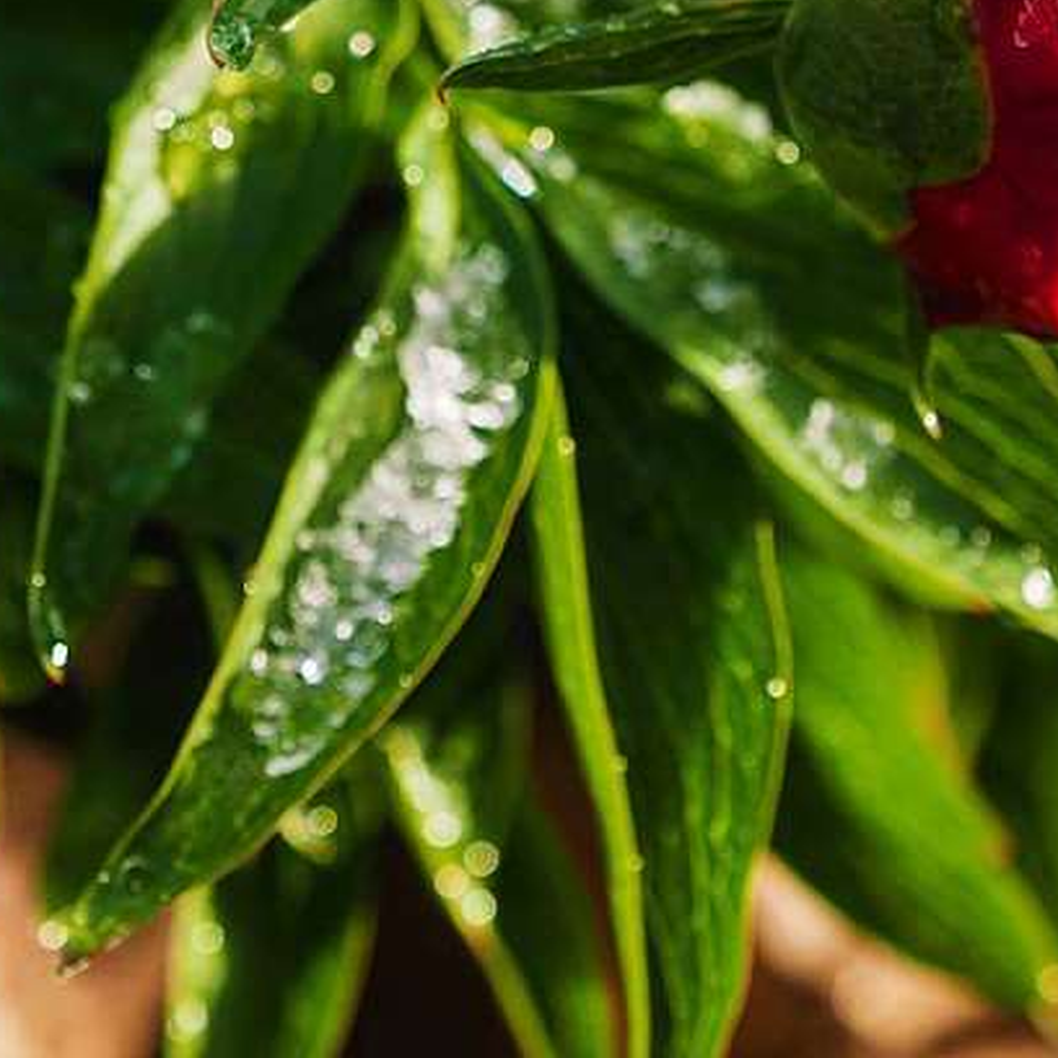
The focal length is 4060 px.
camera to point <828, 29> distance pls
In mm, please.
It's roughly 383mm from the lens.
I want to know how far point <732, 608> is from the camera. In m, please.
Close to 0.443m.
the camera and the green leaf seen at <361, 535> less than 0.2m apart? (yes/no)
no
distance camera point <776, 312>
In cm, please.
44.1cm, roughly.
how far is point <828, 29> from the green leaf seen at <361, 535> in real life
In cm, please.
My estimate is 7.7cm.
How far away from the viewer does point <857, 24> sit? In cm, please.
Roughly 38.1cm from the viewpoint.
